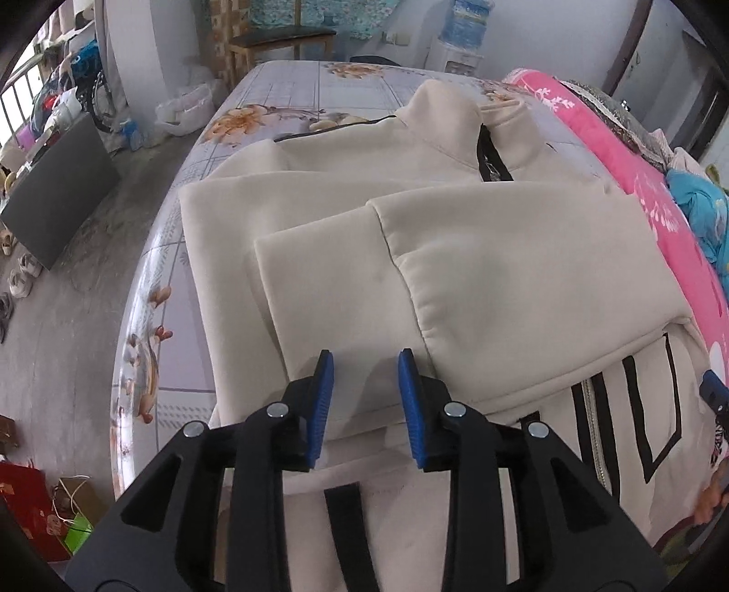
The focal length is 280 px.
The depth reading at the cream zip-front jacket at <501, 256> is 16.8cm.
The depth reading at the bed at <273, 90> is 29.2cm.
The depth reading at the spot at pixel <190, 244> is 14.4cm.
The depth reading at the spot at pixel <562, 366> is 12.9cm.
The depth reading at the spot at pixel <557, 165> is 25.4cm.
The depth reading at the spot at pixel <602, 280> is 17.2cm.
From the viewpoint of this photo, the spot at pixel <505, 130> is 23.1cm away.
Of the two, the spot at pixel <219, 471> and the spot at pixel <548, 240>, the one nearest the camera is the spot at pixel <219, 471>.
